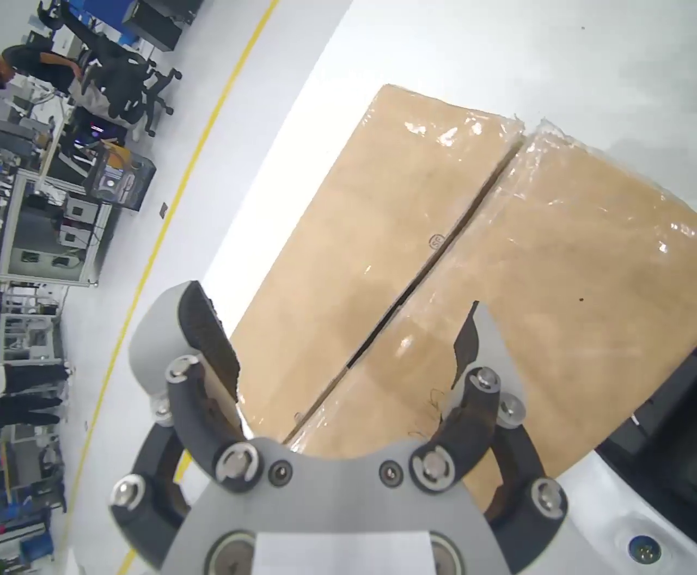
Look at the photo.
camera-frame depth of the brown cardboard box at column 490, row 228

~0.152 metres

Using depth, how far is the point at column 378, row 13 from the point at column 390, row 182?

~0.452 metres

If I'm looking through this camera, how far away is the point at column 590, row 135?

~0.252 metres

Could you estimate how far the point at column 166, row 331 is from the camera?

~0.094 metres

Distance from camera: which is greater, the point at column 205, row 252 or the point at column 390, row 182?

the point at column 205, row 252

